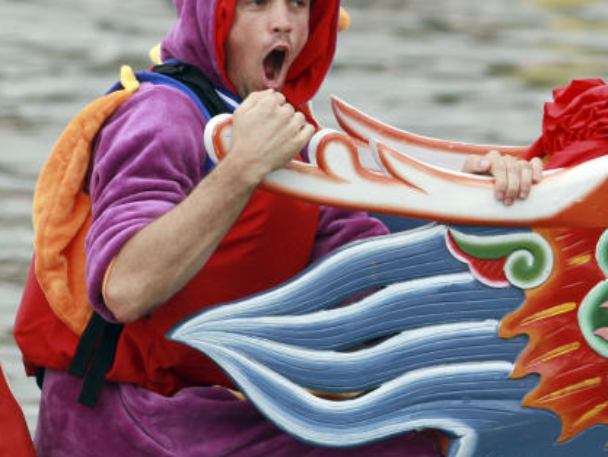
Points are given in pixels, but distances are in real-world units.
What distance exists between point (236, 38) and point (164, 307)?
0.53 metres

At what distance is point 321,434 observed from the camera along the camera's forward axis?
9.10 m

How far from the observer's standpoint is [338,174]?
8.81m

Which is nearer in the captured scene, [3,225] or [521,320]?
[521,320]

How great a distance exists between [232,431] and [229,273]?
30 cm

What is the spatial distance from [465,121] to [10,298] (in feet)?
27.3

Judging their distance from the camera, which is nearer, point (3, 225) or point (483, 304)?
point (483, 304)

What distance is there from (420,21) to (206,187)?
28.8m

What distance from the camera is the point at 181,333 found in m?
8.98

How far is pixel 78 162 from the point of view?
9.17m

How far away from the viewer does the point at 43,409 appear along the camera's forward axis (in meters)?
9.63

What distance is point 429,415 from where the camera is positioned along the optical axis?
9.14m

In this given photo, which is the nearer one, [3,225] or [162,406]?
[162,406]

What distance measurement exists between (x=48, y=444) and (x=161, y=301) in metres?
0.90

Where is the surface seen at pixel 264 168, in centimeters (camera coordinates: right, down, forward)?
(-7, -10, 854)

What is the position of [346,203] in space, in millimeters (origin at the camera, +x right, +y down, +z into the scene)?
(76, -45, 8837)

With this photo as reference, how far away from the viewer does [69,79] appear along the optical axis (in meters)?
31.4

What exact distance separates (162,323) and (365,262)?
17.9 inches

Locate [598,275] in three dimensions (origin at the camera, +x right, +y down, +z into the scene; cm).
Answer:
(54, 9, 902)

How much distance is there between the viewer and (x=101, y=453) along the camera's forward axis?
30.8 ft

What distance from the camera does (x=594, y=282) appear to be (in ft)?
29.6
